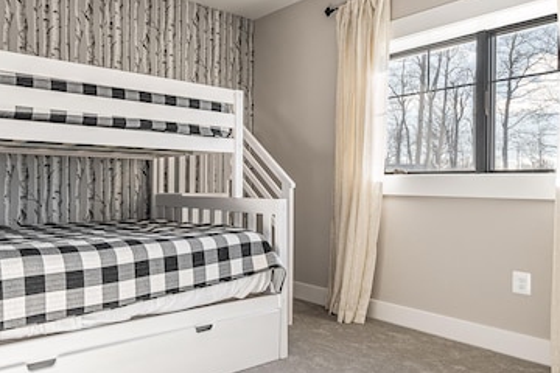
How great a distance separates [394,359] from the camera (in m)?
2.49

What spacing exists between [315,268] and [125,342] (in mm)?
1982

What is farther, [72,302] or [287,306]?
[287,306]

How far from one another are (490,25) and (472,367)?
1.77 meters

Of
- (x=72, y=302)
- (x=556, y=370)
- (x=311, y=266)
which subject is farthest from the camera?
(x=311, y=266)

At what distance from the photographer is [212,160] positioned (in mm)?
3770

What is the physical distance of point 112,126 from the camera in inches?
85.7

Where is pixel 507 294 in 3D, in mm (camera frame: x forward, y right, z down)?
(2681, 1123, 538)

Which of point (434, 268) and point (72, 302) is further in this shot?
point (434, 268)

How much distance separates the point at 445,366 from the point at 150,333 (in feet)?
4.56

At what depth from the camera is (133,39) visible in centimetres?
334

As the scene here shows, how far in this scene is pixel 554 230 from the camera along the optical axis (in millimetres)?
2420

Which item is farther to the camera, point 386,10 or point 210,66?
point 210,66

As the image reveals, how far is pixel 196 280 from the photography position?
204cm

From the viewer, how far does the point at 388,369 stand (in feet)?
7.74

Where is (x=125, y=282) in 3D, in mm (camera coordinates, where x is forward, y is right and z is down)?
(1793, -569, 350)

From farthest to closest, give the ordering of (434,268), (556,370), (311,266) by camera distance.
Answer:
(311,266) > (434,268) > (556,370)

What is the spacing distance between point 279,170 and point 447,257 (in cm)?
107

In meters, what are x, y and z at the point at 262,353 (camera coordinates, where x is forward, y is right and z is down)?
(2.32, -0.09, 0.76)

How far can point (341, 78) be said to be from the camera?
332 cm

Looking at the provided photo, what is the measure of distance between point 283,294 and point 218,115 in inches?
37.7

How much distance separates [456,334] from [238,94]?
1.75 metres

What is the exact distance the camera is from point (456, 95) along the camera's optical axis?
9.94 feet
